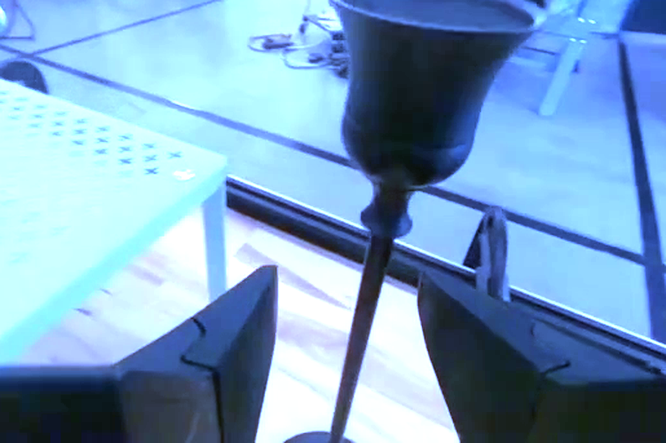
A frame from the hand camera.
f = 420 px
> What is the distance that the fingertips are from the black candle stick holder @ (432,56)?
Distance from the fingertips to the black candle stick holder @ (432,56): 6 centimeters.
